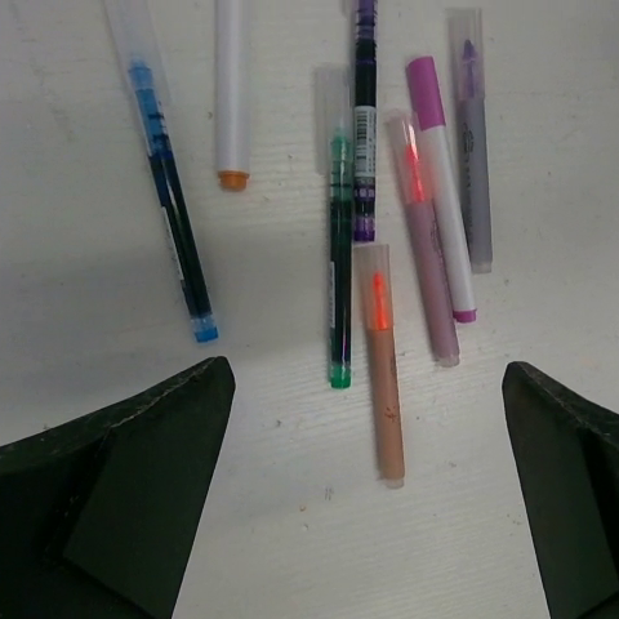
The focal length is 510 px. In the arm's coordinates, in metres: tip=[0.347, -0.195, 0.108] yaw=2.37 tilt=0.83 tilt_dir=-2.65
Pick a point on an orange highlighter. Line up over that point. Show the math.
Orange highlighter: pixel (372, 257)
Spot straight below the gripper: (313, 332)
Offset right in the picture ≈ 0.026 m
Offset up in the picture ≈ 0.035 m
Picture right, in the arm's axes = (cos(yaw), sin(yaw)) = (cos(2.37), sin(2.37)) = (-0.717, 0.697)
Picture up, in the arm's axes = (-sin(yaw), cos(yaw)) = (-0.697, -0.717)
Move = offset right × picture right + offset up × picture up = 0.026 × (-0.717, 0.697) + 0.035 × (-0.697, -0.717) = (-0.043, -0.007) m
New position = tip + move = (0.347, -0.195) + (-0.043, -0.007) = (0.304, -0.202) m
Distance to move = √((-0.043)² + (-0.007)²) = 0.044 m
Lined up before moving (within 0.02 m)? 0.044 ≥ 0.02, so no
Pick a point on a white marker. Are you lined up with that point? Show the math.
White marker: pixel (423, 83)
Spot straight below the gripper: (313, 332)
Offset right in the picture ≈ 0.048 m
Offset up in the picture ≈ 0.112 m
Picture right, in the arm's axes = (cos(yaw), sin(yaw)) = (cos(2.37), sin(2.37)) = (-0.717, 0.697)
Picture up, in the arm's axes = (-sin(yaw), cos(yaw)) = (-0.697, -0.717)
Move = offset right × picture right + offset up × picture up = 0.048 × (-0.717, 0.697) + 0.112 × (-0.697, -0.717) = (-0.112, -0.047) m
New position = tip + move = (0.347, -0.195) + (-0.112, -0.047) = (0.235, -0.242) m
Distance to move = √((-0.112)² + (-0.047)²) = 0.121 m
Lined up (within 0.02 m)? 0.121 ≥ 0.02, so no
